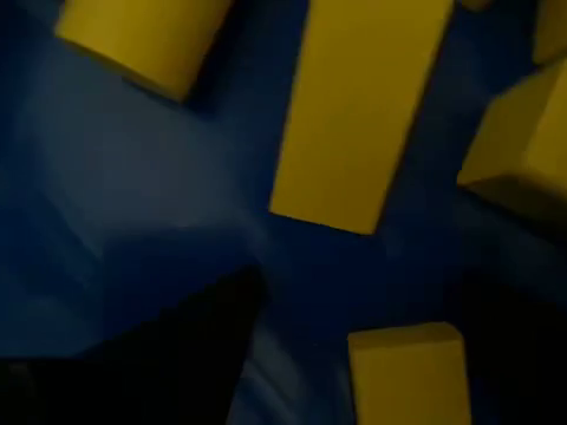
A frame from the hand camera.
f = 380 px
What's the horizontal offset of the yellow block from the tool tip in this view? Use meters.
Right by 0.013 m
